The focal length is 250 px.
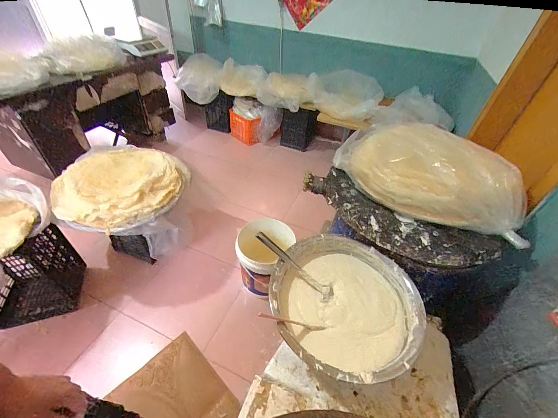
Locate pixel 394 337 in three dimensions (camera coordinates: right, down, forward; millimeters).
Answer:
(307, 341, 672)

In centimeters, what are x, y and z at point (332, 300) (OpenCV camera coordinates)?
(15.7, 27.1, 74.9)

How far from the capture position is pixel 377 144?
905 millimetres

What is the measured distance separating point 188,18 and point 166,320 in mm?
2429

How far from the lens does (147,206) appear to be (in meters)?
1.15

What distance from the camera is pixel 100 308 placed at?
1309 mm

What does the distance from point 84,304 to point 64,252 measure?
0.29 metres

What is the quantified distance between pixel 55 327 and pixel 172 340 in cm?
58.0

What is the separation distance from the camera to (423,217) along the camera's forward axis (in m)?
0.78

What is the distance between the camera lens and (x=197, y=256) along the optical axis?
5.306ft

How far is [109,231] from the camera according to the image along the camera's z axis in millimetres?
1086

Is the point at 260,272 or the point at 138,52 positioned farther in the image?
the point at 138,52

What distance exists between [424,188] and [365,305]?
38.9 cm

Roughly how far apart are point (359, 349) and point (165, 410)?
87.6 cm

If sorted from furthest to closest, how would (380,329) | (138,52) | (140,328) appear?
(138,52), (140,328), (380,329)

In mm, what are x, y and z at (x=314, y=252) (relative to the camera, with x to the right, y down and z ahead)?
(122, 148, 865)

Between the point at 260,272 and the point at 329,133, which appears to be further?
the point at 329,133

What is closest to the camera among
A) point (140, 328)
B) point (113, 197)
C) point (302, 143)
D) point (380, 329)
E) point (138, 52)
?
point (380, 329)

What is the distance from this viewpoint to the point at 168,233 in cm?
123.1

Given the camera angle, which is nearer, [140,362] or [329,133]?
[140,362]

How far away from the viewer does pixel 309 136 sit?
2600mm

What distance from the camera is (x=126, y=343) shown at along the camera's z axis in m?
1.24

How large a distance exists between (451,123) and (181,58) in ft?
8.01
